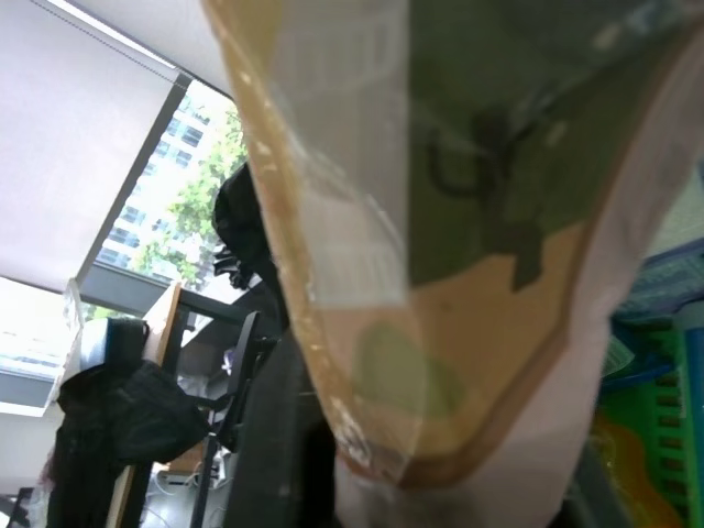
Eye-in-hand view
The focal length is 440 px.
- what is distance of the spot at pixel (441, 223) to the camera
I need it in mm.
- about 51 mm
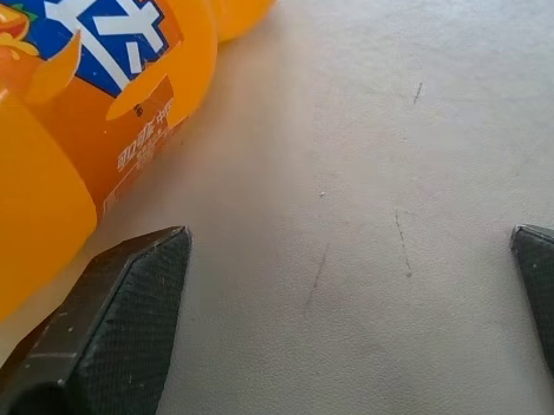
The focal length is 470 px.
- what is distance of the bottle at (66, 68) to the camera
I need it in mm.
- about 77 mm
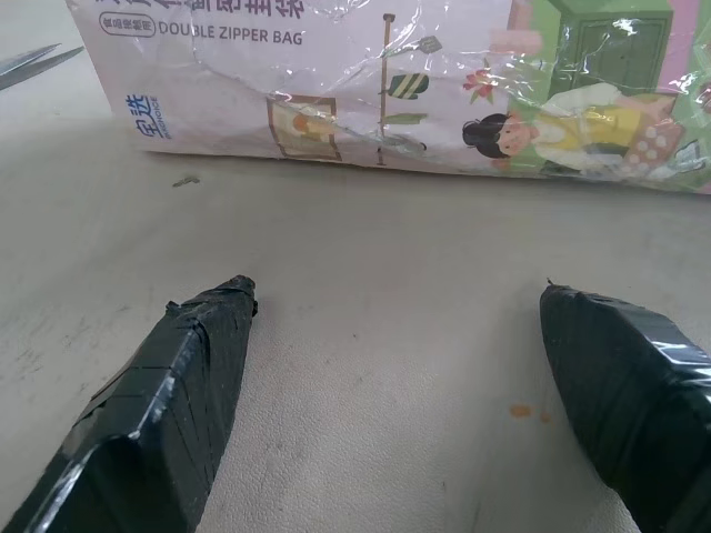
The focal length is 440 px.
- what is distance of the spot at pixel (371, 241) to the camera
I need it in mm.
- about 127 mm
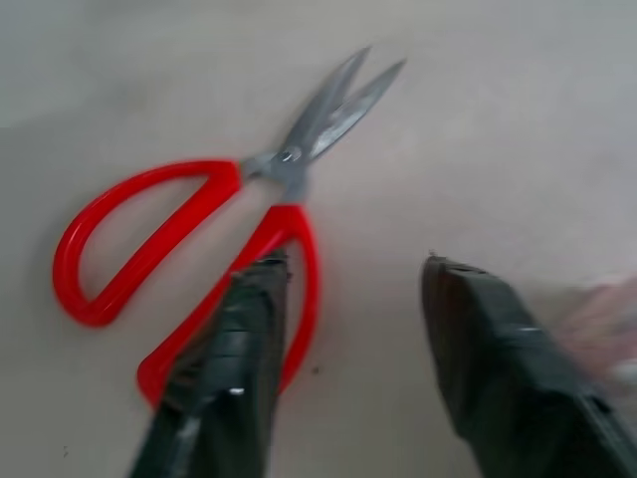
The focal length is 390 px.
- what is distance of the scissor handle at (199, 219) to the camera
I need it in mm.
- about 146 mm
